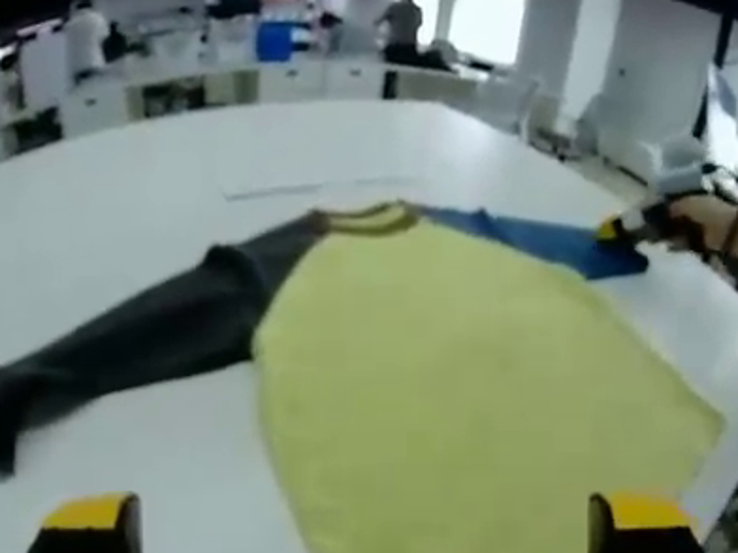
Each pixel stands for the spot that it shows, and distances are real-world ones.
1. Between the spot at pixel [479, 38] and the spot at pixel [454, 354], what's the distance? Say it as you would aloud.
Five hundred sixty-one centimetres.
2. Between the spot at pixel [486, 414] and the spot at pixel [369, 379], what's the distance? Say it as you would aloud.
Eight centimetres.
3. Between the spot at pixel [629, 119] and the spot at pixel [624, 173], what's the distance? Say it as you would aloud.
Sixty-seven centimetres.
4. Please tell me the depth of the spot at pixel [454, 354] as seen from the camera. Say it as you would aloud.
Thirty centimetres.
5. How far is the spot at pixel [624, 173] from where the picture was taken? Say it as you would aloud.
Three hundred eighty-eight centimetres.
